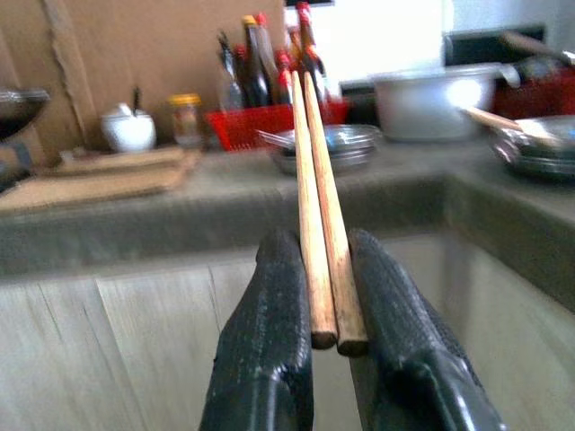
More than 4.7 cm between the camera and the point at (309,266)?
Answer: Yes
depth from camera for the point at (275,66)
Answer: 83.1 cm
I want the one farther from the camera, the point at (25,283) or the point at (526,128).
Answer: The point at (25,283)
how far away is the point at (349,329) from the camera in this shot
Answer: 6.9 cm
Please determine how far apart the point at (349,329) and the point at (309,266) are.
Answer: 1.9 cm
Which has the lower depth value, the point at (93,395) or the point at (525,138)?
Answer: The point at (525,138)
